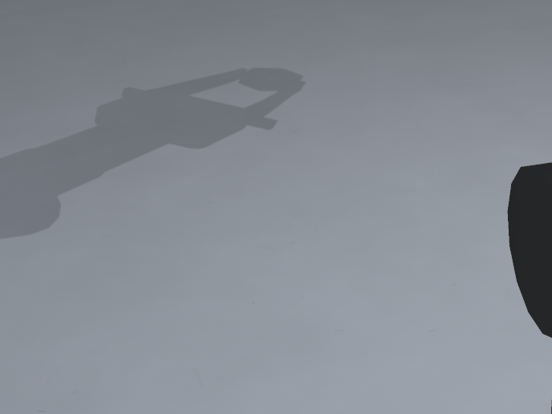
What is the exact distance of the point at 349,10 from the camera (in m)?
1.195

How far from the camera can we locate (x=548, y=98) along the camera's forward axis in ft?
2.879

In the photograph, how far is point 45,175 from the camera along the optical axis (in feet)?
2.712

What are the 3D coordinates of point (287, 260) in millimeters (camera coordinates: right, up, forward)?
(8, -37, 660)

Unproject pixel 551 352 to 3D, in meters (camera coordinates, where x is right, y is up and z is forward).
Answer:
(0.159, -0.084, 0.541)

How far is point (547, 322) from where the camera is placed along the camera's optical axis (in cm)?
32.7

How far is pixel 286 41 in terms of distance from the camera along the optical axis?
1.104 m

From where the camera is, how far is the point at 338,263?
0.649m

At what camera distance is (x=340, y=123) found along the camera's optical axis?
2.855 ft

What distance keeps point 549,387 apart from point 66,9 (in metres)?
1.002

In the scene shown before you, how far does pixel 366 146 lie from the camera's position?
2.686 feet

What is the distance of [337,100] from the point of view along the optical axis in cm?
92.1

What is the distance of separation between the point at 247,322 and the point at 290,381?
0.224 ft

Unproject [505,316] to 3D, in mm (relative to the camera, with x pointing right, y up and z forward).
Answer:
(140, -67, 576)
